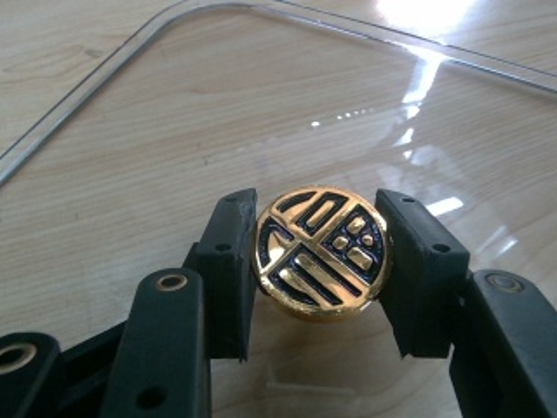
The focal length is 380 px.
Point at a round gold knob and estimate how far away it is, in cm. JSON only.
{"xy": [321, 255], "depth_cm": 7.5}
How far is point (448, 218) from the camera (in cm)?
12.9
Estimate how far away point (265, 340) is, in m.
0.111
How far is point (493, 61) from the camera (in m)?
0.169
